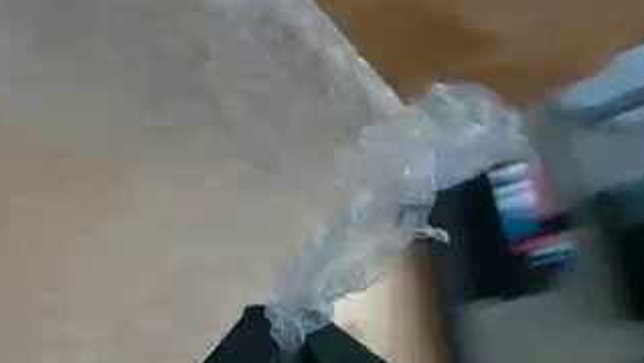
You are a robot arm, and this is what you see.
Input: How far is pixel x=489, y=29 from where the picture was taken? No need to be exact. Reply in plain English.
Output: The depth is 289 millimeters.
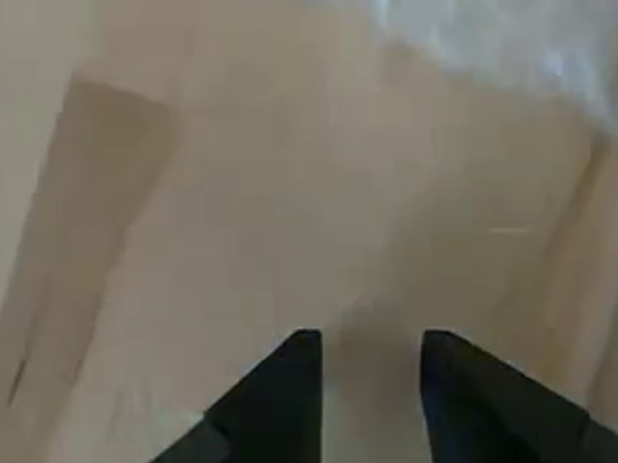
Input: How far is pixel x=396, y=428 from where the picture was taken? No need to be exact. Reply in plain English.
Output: The depth is 121 millimeters.
